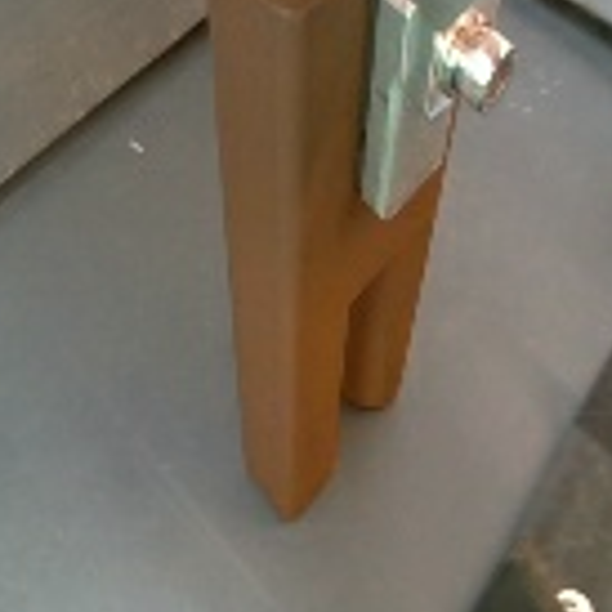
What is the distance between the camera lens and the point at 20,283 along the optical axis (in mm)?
265

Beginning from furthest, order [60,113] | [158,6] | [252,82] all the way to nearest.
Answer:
[158,6] > [60,113] > [252,82]

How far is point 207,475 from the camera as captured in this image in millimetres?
236

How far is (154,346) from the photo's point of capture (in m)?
0.256

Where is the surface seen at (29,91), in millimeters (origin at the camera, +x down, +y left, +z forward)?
(-65, 112, 277)

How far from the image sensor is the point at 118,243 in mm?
274

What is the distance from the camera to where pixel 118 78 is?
298 mm

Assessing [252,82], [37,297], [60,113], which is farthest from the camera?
[60,113]

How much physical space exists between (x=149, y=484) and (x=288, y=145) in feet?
0.431

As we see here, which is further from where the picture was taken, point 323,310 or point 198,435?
point 198,435

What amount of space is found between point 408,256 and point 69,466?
125mm

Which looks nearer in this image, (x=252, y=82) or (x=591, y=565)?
(x=252, y=82)

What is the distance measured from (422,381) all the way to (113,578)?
0.115 m

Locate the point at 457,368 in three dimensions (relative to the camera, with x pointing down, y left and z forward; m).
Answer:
(0.017, -0.055, 0.256)

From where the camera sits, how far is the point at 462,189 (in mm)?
291

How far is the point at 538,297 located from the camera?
270 millimetres

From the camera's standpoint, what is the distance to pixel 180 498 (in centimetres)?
23.2

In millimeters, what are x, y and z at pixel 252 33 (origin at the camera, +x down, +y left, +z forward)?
(-36, 10, 122)

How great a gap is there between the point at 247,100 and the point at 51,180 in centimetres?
18.0

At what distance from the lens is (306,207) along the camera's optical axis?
144 millimetres

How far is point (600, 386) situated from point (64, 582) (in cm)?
18.0

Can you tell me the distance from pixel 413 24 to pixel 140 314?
0.168 m

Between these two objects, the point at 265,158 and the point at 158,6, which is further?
the point at 158,6
